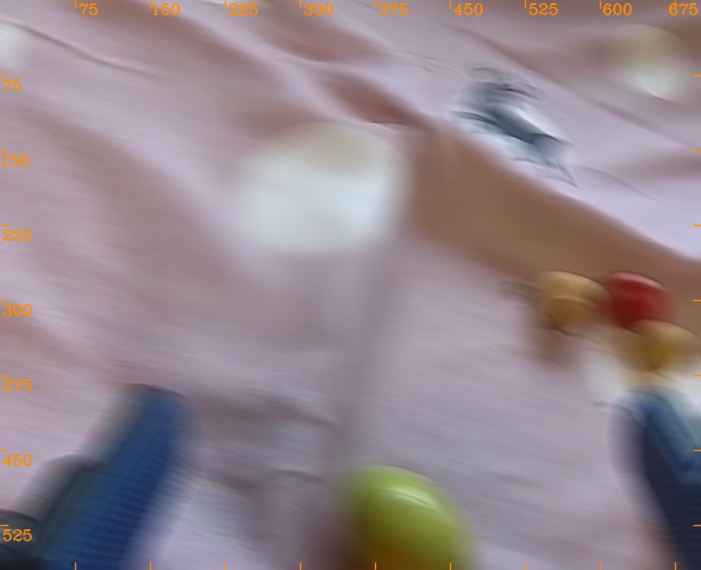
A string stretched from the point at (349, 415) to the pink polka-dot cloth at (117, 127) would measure 6.0 in.
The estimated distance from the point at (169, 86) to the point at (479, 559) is 9.4 in.
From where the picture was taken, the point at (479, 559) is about 8.2 in away.
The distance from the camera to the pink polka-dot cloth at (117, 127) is 10.1 in.
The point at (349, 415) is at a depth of 8.5 in.
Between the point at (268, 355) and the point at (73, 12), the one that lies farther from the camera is the point at (73, 12).
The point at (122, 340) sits 8.2 in from the camera.
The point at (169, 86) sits 11.1 in from the camera.
